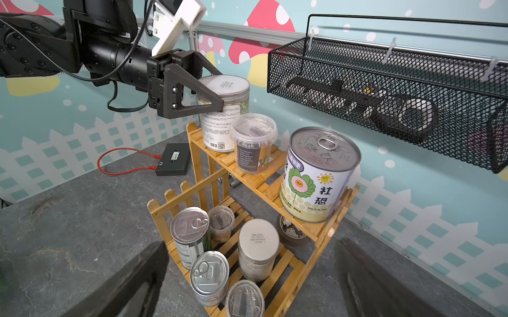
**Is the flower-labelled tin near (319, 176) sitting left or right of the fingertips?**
right

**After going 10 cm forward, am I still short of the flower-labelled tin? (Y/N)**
N

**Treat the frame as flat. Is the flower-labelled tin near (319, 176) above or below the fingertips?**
above

